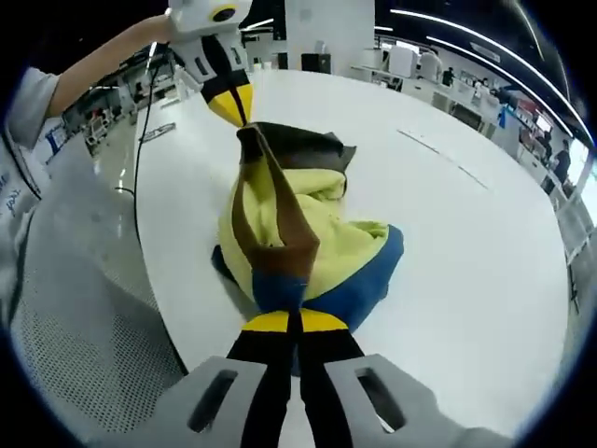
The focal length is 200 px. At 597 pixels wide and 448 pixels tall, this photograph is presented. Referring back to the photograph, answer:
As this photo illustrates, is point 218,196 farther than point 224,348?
Yes

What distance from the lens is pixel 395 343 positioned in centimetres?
13.7

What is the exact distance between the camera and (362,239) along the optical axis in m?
0.151

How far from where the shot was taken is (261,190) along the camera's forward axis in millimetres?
184

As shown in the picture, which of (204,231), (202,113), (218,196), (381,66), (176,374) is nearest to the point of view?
(176,374)

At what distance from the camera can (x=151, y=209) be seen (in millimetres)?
253

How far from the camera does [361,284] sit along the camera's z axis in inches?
5.03

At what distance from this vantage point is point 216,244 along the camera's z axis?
21.1 cm

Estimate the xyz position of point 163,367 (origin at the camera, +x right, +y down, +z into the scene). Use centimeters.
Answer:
(-13.3, 14.3, 12.4)

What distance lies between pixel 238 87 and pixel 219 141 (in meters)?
0.231

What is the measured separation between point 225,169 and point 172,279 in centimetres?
19.7

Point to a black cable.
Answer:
[141, 140]

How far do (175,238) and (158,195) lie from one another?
12.0 centimetres

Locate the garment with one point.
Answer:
(322, 243)

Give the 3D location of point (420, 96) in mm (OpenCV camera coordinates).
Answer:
(1367, -1405, 1510)

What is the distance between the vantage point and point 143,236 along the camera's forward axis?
219mm

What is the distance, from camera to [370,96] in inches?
24.51

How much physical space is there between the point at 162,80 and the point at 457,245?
6.167 meters

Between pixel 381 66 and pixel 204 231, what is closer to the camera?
pixel 204 231
